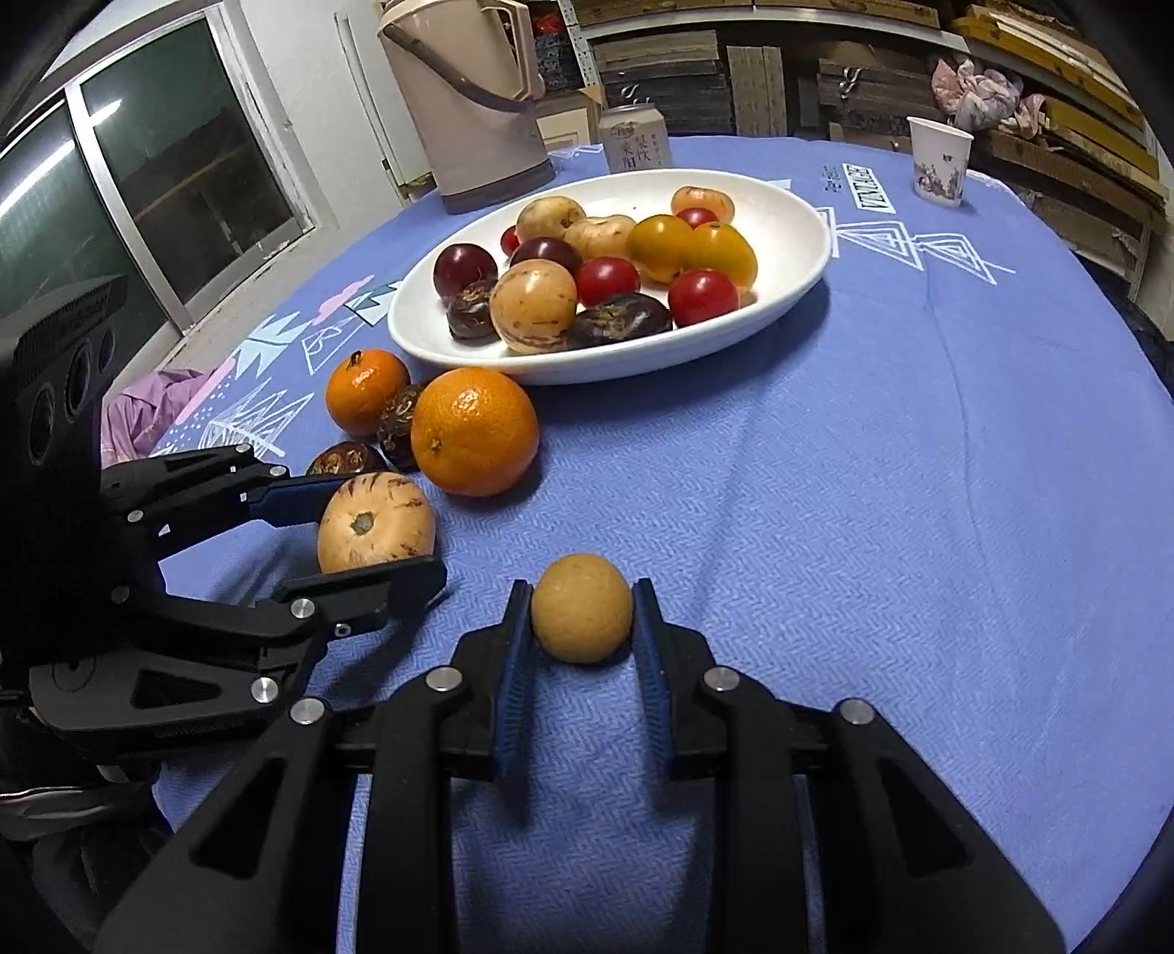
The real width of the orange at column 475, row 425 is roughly 4.5 cm.
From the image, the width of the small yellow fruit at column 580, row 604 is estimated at 2.6 cm.
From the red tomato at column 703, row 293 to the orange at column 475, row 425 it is 10.3 cm.
